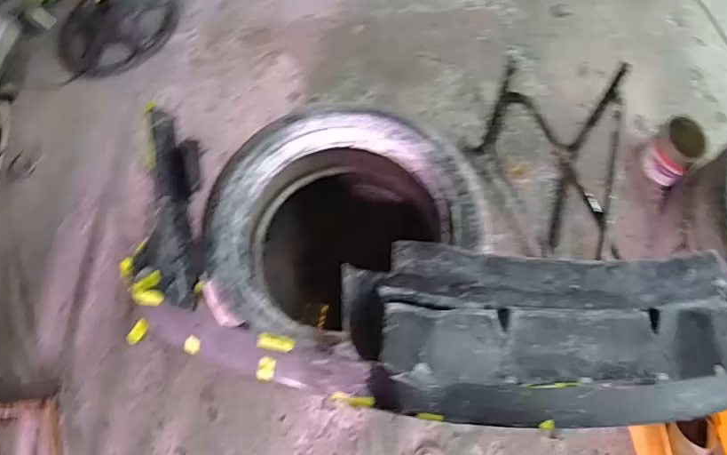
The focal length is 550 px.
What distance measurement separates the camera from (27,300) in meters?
1.552

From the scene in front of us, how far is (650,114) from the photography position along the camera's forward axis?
1583 millimetres

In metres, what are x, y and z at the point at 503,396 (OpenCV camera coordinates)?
(0.212, 0.242, 0.760)

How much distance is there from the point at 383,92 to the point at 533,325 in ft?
3.152

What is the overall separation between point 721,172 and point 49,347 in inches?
79.74

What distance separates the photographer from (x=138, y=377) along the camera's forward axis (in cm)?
142.8

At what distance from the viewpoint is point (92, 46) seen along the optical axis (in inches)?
68.47

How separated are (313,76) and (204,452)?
1212 millimetres

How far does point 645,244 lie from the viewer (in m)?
1.563

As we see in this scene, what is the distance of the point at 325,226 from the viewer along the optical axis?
1.464m

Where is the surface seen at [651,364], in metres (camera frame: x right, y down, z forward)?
(0.552, 0.237, 0.904)

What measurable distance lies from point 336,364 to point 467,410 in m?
0.200

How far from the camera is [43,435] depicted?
1400mm

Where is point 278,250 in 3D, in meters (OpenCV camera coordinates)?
(-0.241, 0.064, 1.549)

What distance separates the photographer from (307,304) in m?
1.454

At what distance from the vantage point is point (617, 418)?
2.534 ft
